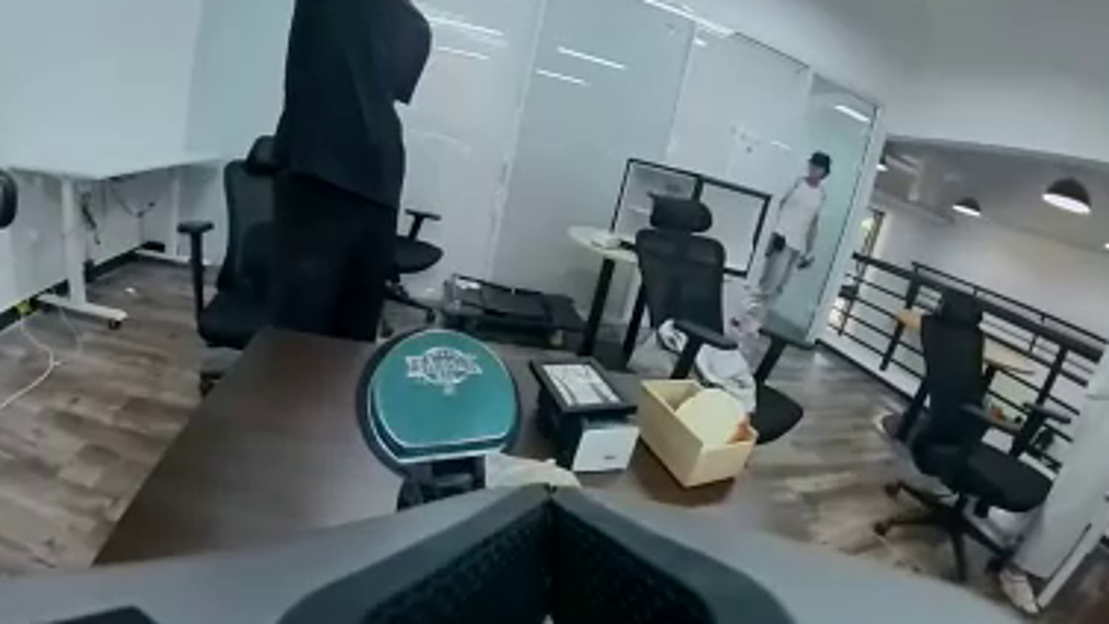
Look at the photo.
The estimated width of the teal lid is 9 cm.
